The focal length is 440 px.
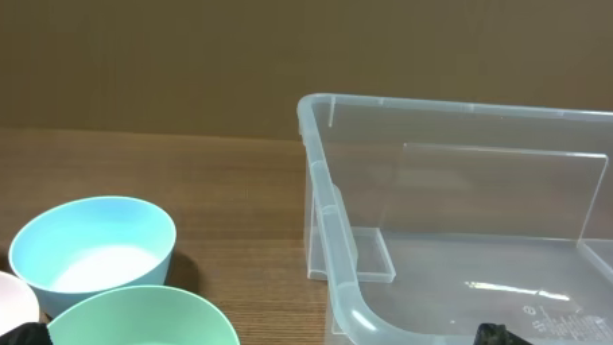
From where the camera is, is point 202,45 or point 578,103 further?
point 578,103

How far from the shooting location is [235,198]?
1.546 feet

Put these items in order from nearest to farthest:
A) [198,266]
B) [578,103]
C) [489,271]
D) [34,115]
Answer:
1. [198,266]
2. [489,271]
3. [34,115]
4. [578,103]

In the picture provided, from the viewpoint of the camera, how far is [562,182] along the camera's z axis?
427mm

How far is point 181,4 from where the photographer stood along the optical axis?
1.739ft

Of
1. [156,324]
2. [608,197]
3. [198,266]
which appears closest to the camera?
[156,324]

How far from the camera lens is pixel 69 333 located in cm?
24.5

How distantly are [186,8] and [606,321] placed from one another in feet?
1.728

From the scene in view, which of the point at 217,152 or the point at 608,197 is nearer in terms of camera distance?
the point at 608,197

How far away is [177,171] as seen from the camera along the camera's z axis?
1.676 feet

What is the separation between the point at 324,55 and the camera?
1.886 ft

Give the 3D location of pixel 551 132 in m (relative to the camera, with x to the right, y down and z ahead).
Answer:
(0.213, -0.034, 0.405)

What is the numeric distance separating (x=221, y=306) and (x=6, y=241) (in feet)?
0.694

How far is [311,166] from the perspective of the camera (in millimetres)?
260

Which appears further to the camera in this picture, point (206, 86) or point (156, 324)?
point (206, 86)

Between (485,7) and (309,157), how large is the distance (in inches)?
16.22

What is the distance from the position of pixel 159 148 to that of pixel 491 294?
1.361 feet

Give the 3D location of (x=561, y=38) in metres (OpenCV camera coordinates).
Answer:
(0.322, -0.170, 0.593)

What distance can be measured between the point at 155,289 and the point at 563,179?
0.373m

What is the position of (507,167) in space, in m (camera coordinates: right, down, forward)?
(0.181, -0.004, 0.415)

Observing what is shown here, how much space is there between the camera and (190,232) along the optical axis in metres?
0.407

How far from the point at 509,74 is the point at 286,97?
0.297m

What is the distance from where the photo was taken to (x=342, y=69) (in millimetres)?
585
